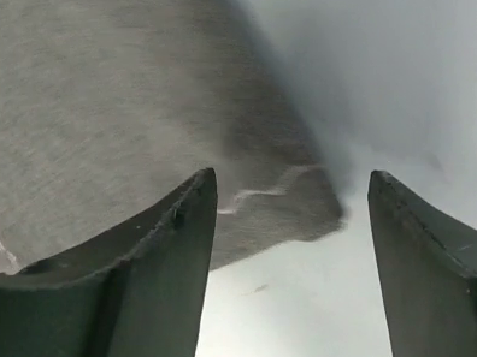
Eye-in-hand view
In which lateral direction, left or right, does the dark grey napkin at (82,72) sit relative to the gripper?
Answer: left
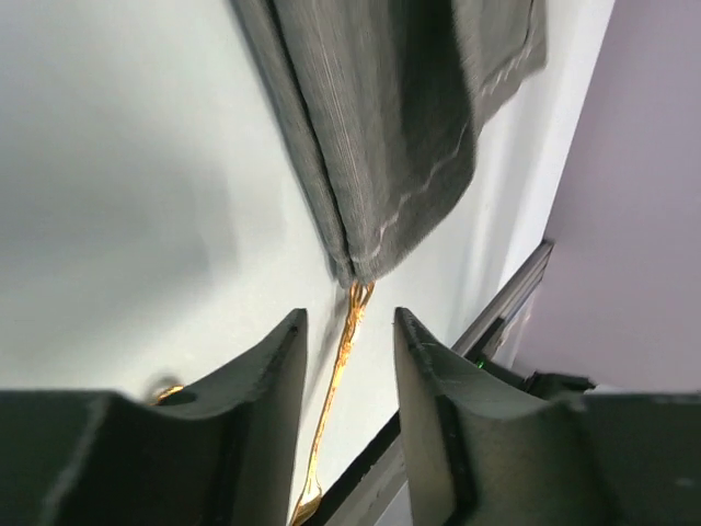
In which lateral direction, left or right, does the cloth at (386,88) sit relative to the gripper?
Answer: right
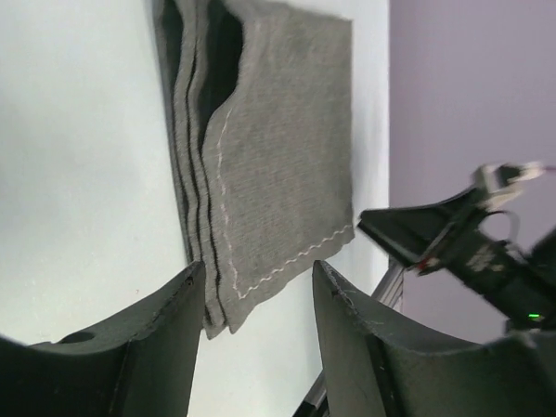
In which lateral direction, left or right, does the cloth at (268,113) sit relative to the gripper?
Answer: right
